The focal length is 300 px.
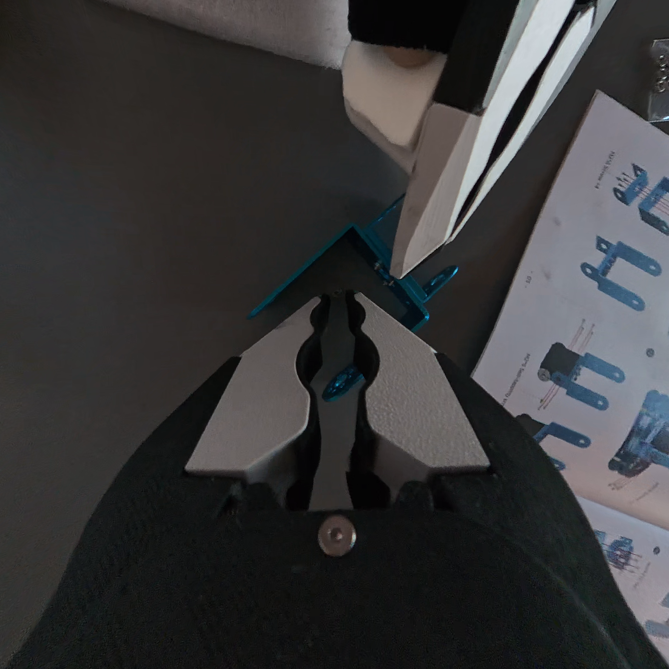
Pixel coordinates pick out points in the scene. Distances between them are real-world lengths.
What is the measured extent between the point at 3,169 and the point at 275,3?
0.453 feet

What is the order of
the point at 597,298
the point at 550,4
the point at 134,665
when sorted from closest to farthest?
the point at 134,665, the point at 550,4, the point at 597,298

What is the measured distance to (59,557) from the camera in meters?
0.167

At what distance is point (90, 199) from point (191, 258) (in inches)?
1.95

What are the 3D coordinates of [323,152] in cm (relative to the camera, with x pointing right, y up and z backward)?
(-0.5, 8.9, -14.5)

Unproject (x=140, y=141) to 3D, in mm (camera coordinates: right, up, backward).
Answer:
(-88, 89, -137)

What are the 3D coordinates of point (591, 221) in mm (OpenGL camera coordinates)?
(141, 63, -161)

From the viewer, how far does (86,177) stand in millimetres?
138

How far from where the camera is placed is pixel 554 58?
0.293 ft

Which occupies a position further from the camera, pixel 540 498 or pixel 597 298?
pixel 597 298

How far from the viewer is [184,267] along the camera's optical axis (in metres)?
0.148

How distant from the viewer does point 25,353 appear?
0.148 meters

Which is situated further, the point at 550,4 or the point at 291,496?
the point at 291,496

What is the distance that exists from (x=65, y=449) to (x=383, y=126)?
0.206m

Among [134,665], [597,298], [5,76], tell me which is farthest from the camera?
[597,298]

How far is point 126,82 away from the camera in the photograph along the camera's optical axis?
13.3cm

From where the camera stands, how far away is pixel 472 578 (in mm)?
46

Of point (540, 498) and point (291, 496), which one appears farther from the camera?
point (291, 496)

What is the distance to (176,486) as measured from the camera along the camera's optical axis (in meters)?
0.063

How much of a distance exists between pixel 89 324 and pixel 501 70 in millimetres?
186

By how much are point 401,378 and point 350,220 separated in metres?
0.097

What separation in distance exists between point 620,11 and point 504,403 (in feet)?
0.689

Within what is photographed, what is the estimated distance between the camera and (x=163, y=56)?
132 millimetres
